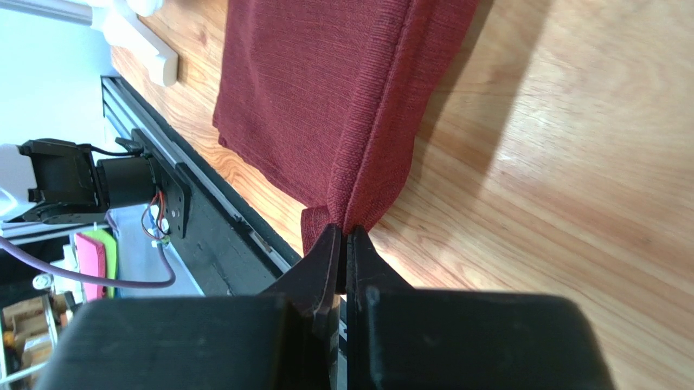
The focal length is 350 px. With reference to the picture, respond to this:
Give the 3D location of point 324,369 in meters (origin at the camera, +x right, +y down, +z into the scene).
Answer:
(-0.003, 0.032, 0.063)

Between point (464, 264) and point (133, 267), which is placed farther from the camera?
point (133, 267)

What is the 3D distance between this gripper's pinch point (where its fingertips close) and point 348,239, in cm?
2.1

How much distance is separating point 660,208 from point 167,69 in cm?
40.0

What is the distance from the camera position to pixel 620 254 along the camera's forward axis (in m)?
0.120

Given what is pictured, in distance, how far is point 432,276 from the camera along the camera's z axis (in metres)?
0.179

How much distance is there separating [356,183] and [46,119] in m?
0.743

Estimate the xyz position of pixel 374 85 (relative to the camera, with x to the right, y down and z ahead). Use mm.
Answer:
(13, -44, 142)

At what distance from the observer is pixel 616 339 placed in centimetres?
12.5

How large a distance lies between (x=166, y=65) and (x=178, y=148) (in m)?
0.102

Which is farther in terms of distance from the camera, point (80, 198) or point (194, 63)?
point (80, 198)

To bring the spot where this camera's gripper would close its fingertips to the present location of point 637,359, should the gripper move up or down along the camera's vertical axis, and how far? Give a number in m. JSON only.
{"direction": "down", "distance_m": 0.041}

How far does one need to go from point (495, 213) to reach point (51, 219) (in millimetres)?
425

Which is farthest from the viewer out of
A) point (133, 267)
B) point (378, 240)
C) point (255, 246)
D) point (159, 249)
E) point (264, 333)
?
point (133, 267)

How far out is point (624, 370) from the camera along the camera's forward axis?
12.5 cm

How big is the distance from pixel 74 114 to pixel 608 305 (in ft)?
2.699

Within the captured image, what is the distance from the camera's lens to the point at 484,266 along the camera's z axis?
15.8cm

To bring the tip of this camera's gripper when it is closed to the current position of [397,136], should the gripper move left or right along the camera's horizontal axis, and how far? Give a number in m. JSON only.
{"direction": "right", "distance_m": 0.025}

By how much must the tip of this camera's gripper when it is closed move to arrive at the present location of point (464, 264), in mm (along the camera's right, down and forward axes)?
(58, 16, 16)

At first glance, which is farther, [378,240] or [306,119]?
[306,119]

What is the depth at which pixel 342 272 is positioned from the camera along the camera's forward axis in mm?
107

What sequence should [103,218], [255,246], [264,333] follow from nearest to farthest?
[264,333] < [255,246] < [103,218]

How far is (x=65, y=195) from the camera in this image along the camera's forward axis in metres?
0.365

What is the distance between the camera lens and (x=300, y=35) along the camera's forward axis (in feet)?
0.703

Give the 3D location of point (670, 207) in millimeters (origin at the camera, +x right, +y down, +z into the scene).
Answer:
(103, 4, 109)

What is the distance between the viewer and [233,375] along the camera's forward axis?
30mm
